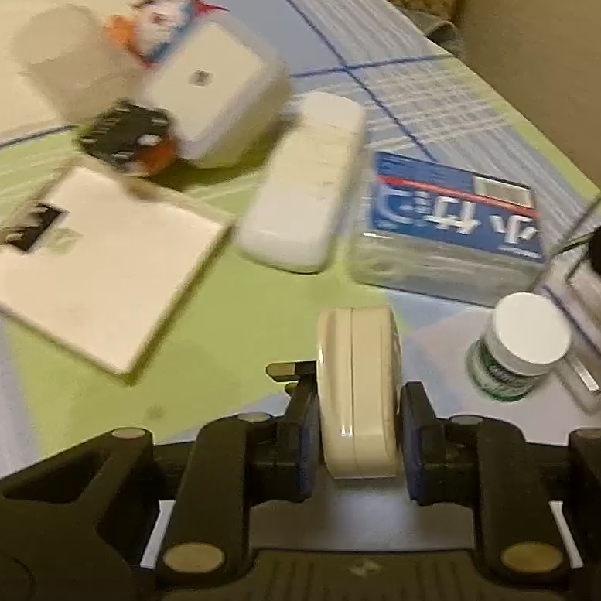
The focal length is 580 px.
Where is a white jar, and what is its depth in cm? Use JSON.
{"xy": [525, 336], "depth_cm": 20.1}
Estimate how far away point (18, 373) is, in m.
0.179
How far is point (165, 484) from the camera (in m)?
0.092
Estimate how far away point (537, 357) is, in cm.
19.6
